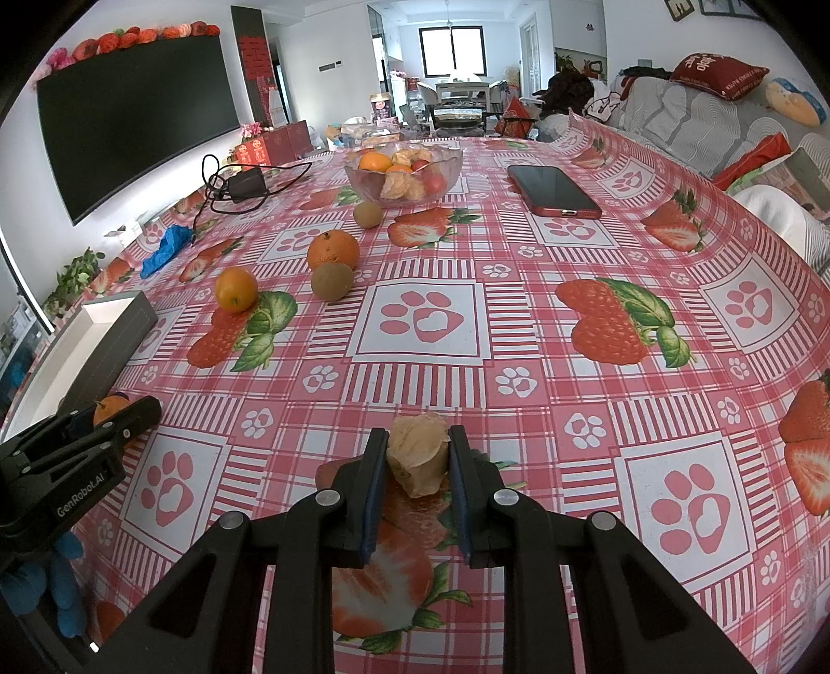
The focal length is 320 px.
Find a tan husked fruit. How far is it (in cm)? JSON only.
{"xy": [332, 279], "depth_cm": 19.0}
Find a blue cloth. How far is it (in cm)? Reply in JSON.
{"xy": [177, 237], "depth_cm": 33.9}
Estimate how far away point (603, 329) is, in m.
0.162
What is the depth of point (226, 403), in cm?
15.5
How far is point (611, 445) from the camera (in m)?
0.117
